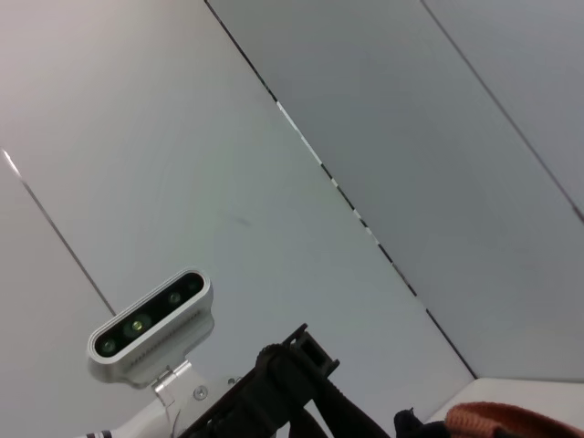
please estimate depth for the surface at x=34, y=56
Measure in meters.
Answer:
Roughly 0.908 m.
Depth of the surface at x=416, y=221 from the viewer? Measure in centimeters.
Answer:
Maybe 86.4 cm.
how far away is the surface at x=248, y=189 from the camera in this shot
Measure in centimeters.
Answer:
Somewhere near 94.7 cm.
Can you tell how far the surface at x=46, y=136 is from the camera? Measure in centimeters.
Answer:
Its depth is about 88.8 cm.
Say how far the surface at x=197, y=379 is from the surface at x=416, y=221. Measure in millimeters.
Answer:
About 566 mm apart.
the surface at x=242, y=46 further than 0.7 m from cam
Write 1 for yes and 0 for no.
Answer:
1
